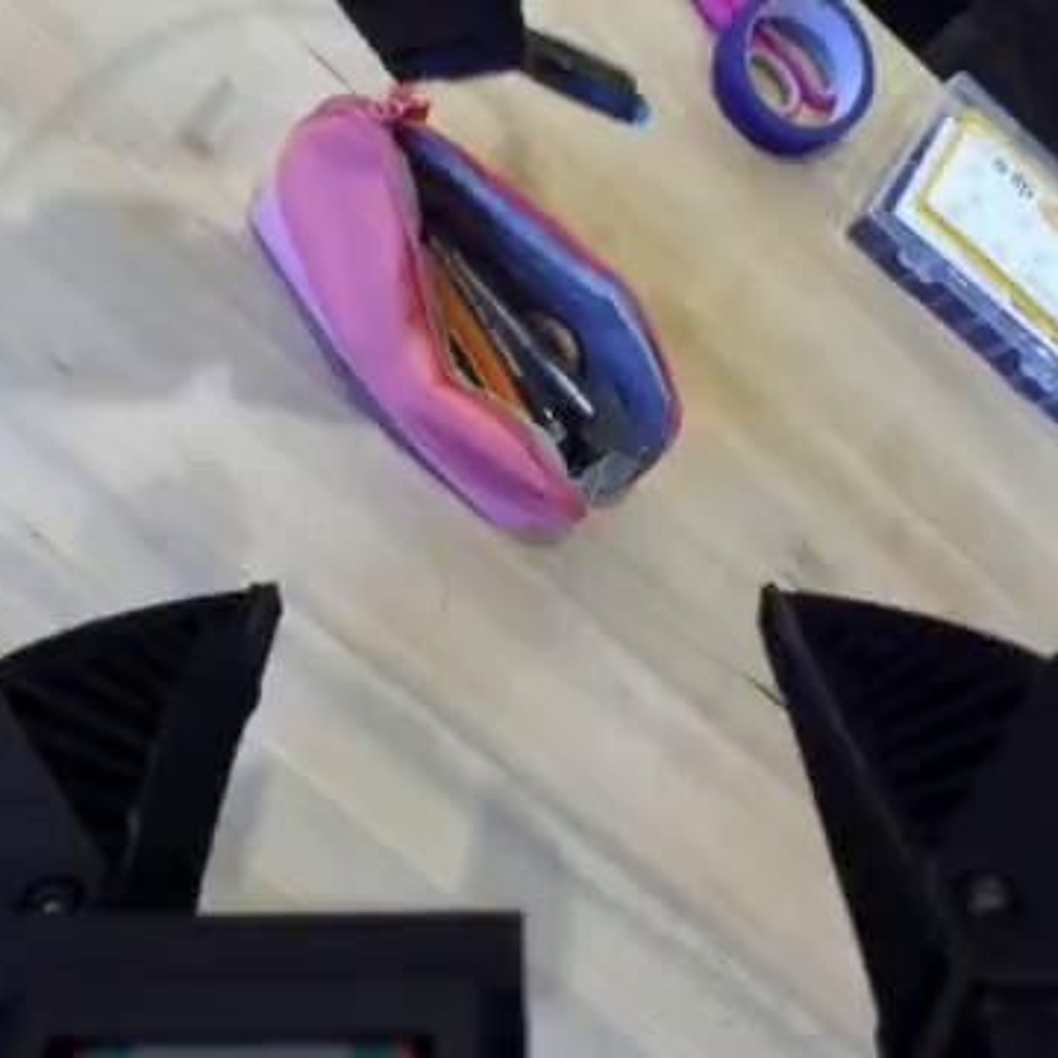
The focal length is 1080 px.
**Question:** the bag, width
Use cm. Number only.
**Answer:** 12.0

**Question:** Longest side of the bag — how long in cm? Number only.
**Answer:** 22.5

